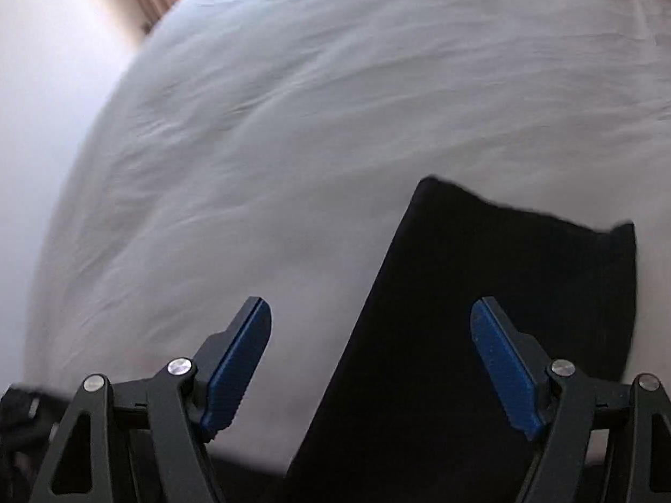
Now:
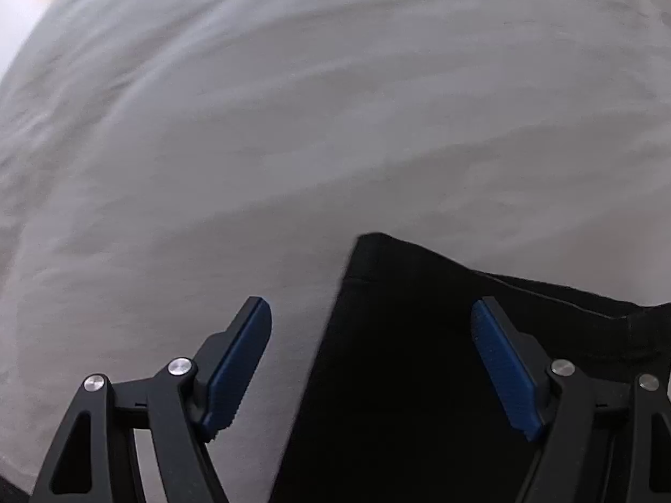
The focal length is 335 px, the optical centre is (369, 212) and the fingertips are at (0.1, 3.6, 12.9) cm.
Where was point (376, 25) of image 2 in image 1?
[428, 71]
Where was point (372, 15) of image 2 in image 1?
[424, 65]
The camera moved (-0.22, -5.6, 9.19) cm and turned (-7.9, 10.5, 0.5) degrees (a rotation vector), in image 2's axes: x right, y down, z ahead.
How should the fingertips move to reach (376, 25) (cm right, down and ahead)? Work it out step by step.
Same point in image 1: (428, 71)
Lens distortion: too large to triangulate
Estimated depth ≈ 18.2 cm
Right of the camera ≈ 0.4 cm
Down from the camera ≈ -11.5 cm
Offset = (right, down, depth) - fingertips = (0.4, -11.5, 18.2) - (0.1, 3.6, 12.9) = (0.3, -15.1, 5.3) cm
Between the fingers? no
